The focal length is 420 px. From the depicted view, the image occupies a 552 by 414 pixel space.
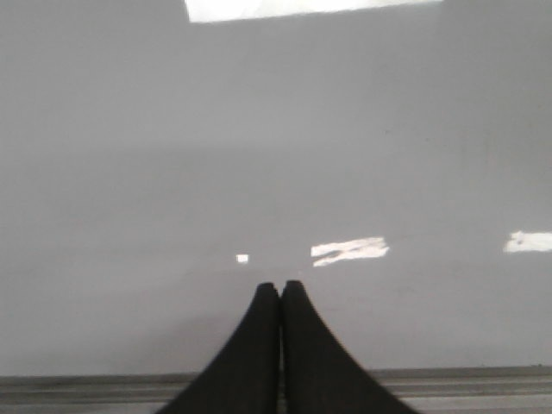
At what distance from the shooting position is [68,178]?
17.2 centimetres

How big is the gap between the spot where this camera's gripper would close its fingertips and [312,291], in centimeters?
6.5

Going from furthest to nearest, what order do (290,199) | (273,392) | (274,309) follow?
(290,199) > (274,309) > (273,392)

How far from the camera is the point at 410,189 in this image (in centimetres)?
17.1

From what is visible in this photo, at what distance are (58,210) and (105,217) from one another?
0.019 m

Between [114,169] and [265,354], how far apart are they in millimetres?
119

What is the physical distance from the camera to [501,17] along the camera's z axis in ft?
0.556

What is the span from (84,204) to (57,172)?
17 mm

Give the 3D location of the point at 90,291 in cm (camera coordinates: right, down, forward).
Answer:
(-7.6, 3.9, 17.7)

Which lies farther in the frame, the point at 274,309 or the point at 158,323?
the point at 158,323

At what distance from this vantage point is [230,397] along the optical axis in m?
0.066

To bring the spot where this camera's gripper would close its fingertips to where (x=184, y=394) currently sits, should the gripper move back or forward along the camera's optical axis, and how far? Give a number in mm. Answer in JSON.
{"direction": "back", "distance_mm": 48}

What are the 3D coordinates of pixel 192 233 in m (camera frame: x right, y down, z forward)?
(-0.033, 0.015, 0.174)

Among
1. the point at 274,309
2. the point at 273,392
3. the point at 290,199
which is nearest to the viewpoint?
the point at 273,392

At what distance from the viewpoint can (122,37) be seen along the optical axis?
17.1 cm

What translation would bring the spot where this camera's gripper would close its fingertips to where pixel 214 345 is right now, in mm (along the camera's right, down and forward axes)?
(-29, 32, 68)

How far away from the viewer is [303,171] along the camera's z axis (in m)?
0.170

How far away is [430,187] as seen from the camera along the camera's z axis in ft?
0.562

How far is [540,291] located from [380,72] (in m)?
0.111

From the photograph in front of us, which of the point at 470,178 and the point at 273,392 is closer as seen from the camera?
the point at 273,392

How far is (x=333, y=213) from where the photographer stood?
0.172 metres

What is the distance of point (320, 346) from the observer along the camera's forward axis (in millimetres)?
79

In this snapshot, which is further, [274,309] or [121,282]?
[121,282]

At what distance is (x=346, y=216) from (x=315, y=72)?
0.194ft

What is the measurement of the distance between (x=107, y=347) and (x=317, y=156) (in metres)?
0.120

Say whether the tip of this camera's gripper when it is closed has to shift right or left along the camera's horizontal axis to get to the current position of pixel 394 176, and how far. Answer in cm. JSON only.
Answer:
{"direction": "right", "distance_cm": 4.6}

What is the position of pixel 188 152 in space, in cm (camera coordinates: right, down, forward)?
(-3.4, -1.8, 17.0)
